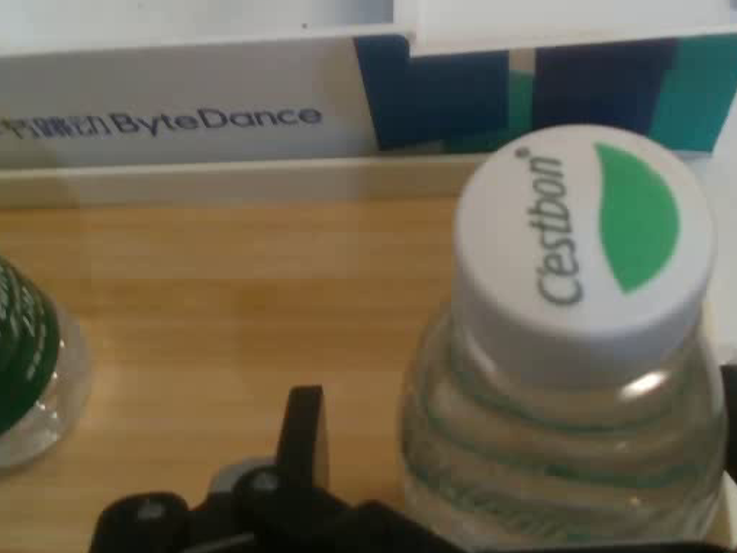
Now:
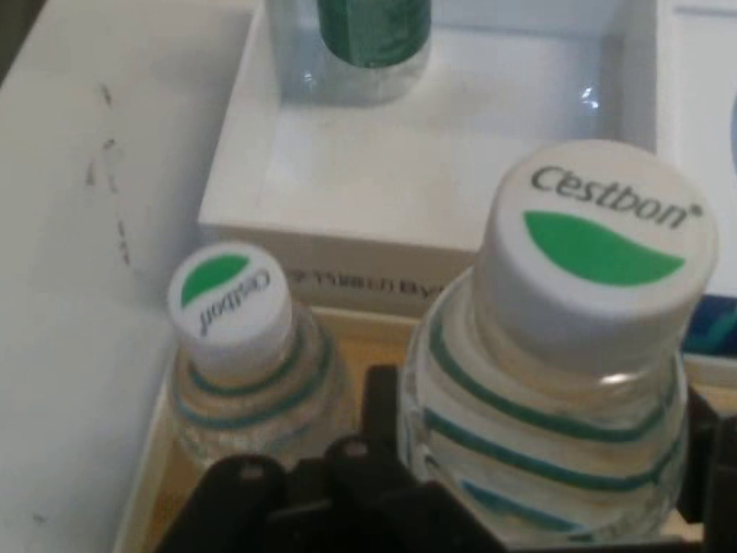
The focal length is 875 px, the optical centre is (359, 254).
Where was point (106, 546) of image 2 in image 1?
out of view
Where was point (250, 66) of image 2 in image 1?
out of view
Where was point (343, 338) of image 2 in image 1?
[84, 209]
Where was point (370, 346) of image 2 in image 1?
[117, 212]
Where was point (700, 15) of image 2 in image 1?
out of view
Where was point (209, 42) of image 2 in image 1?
out of view
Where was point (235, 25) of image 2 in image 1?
out of view
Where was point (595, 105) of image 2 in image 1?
out of view
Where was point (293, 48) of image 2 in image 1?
out of view
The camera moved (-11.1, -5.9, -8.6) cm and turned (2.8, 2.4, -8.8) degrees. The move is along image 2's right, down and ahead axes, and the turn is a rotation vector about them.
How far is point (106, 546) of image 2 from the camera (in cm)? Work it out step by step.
Match in image 1: out of view, so can't triangulate
Depth by eye ≈ 38.5 cm
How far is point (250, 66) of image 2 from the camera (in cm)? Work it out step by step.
Match in image 1: out of view, so can't triangulate
Depth by eye ≈ 41.7 cm
